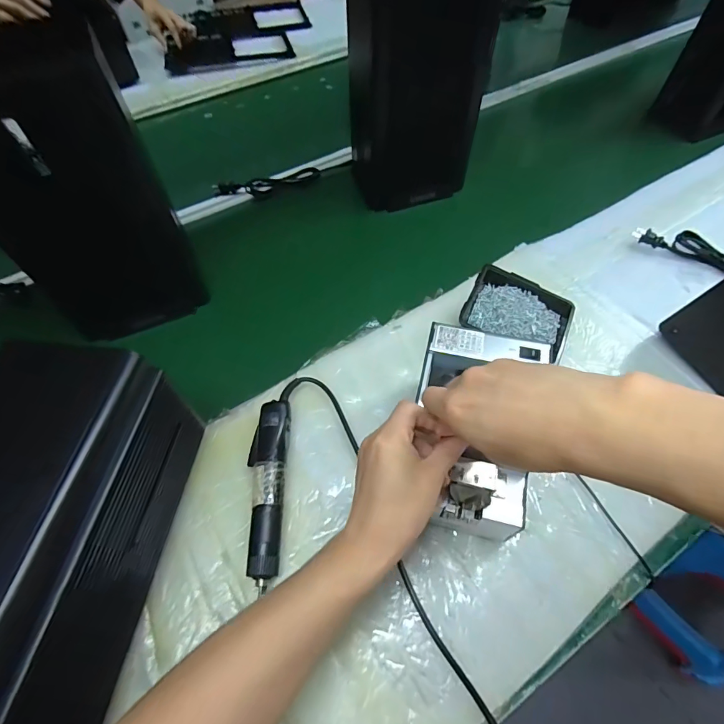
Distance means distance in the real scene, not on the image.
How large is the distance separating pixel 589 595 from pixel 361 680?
249mm

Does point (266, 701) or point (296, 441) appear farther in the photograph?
point (296, 441)

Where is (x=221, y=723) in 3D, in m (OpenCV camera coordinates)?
(-0.084, 0.216, 0.251)

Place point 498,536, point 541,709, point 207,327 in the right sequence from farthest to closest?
point 541,709 > point 207,327 > point 498,536

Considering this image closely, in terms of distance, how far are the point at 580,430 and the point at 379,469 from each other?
5.97 inches

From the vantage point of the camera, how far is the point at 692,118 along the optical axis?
87.5 centimetres

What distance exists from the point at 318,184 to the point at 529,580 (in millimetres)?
749

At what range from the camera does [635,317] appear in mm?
629

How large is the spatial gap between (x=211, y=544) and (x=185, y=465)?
9.6cm

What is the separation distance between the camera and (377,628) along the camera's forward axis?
42.4cm

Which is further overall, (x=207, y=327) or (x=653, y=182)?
(x=653, y=182)

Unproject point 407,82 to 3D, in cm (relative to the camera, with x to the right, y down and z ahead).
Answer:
(6.5, -40.2, 60.4)

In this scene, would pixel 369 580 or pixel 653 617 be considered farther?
pixel 653 617

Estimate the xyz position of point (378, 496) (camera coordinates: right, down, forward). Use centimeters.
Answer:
(1.3, 10.2, 31.8)

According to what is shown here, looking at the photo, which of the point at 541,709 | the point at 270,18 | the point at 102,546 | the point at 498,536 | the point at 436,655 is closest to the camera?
the point at 102,546

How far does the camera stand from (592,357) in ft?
1.991

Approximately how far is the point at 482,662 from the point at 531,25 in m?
1.716

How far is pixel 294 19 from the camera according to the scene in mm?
1281

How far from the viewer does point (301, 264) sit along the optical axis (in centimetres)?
76.4

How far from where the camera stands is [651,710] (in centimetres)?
97.4

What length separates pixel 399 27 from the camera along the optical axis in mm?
547

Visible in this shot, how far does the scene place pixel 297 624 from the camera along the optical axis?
0.926 feet

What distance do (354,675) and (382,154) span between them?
72.2cm
